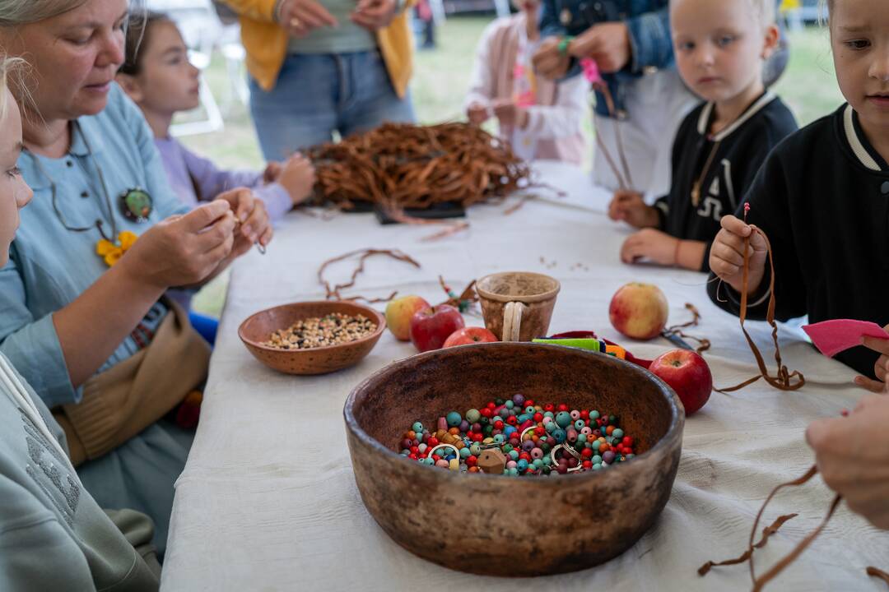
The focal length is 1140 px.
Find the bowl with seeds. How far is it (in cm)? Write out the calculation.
Location: (312, 335)
Endpoints: (241, 339), (385, 326)
Size in the image = √((385 - 241)² + (339 - 326)²) = 145 px
Actual size ≈ 19.6 cm
Distance = focal length · actual size / size in the image = 1140 · 19.6 / 145 = 154.1 cm
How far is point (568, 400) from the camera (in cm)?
131.4
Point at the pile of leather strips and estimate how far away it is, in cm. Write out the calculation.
Location: (418, 168)
Endpoints: (317, 169), (528, 166)
Size in the image = √((528 - 317)² + (169 - 166)²) = 211 px
Actual size ≈ 42.9 cm
Distance = focal length · actual size / size in the image = 1140 · 42.9 / 211 = 231.8 cm
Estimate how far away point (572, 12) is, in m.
2.434
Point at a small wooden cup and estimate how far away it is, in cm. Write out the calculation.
Location: (518, 303)
Endpoints: (481, 303), (555, 304)
Size in the image = √((555 - 481)² + (304 - 303)²) = 74 px
Actual size ≈ 9.4 cm
Distance = focal length · actual size / size in the image = 1140 · 9.4 / 74 = 144.8 cm
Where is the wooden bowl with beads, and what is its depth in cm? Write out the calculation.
Location: (500, 500)
Endpoints: (351, 455), (677, 465)
Size in the image = √((677 - 351)² + (465 - 455)²) = 326 px
Actual size ≈ 31.8 cm
Distance = focal length · actual size / size in the image = 1140 · 31.8 / 326 = 111.2 cm
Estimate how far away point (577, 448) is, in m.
1.278
